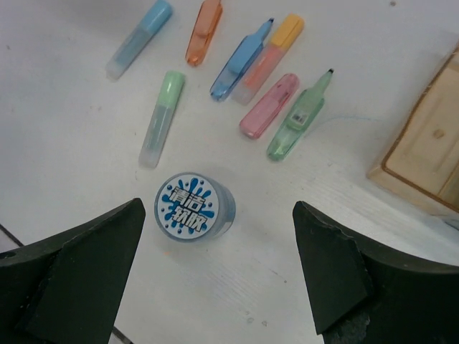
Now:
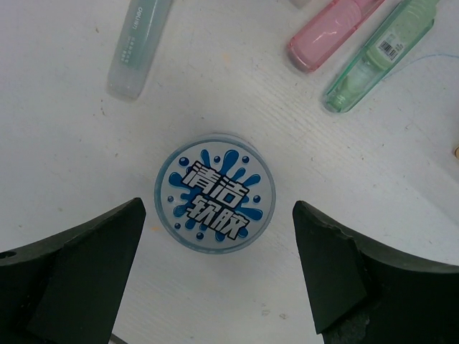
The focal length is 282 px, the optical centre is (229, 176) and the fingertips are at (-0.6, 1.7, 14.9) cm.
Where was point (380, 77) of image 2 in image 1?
[299, 135]
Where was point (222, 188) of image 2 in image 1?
[190, 200]
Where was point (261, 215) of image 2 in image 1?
[213, 214]
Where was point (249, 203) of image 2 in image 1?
[206, 208]
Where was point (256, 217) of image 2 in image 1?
[211, 216]
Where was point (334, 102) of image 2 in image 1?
[272, 154]
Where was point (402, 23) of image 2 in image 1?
[303, 103]
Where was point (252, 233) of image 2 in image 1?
[209, 226]
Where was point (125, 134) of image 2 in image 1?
[148, 190]
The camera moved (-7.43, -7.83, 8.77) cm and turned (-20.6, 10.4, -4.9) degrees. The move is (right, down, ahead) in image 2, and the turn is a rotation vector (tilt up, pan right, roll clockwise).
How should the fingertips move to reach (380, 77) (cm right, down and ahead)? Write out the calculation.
In image 1: (299, 135)
Lens distortion: small
With the camera's turn undone = (299, 135) rotated by (20.6, -10.4, 4.9) degrees = (259, 29)
Disparity in x = 259 − 380 = -121 px
Pixels from centre = 259 − 229 = 30 px
Depth = (focal length × move right − pixels from centre × move ahead) / disparity = (282 × (-7.43) − 30 × 8.77) / (-121) = (-2095.26 − 263.1) / (-121) = -2358.36 / (-121) = 19.5 cm
Right of the camera ≈ 10.6 cm
Down from the camera ≈ -6.9 cm
Offset = (right, down, depth) − fingertips = (10.6, -6.9, 19.5) − (-0.6, 1.7, 14.9) = (11.2, -8.6, 4.6) cm
If I closed now, would that point be between the fingertips? no
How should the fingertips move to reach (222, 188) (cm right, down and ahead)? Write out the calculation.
In image 1: (190, 200)
Lens distortion: small
With the camera's turn undone = (190, 200) rotated by (20.6, -10.4, 4.9) degrees = (135, 89)
Disparity in y = 89 − 188 = -99 px
Pixels from centre = 89 − 176 = -87 px
Depth = (focal length × move down − pixels from centre × move ahead) / disparity = (282 × (-7.83) − (-87) × 8.77) / (-99) = (-2208.06 − (-762.99)) / (-99) = -1445.07 / (-99) = 14.6 cm
Right of the camera = (x − centre x) × depth / focal length = (222 − 229) × 14.6 / 282 = -0.4 cm
Down from the camera = (y − centre y) × depth / focal length = (188 − 176) × 14.6 / 282 = 0.6 cm
Offset = (right, down, depth) − fingertips = (-0.4, 0.6, 14.6) − (-0.6, 1.7, 14.9) = (0.2, -1.1, -0.3) cm
If I closed now, would that point be between the fingertips? maybe
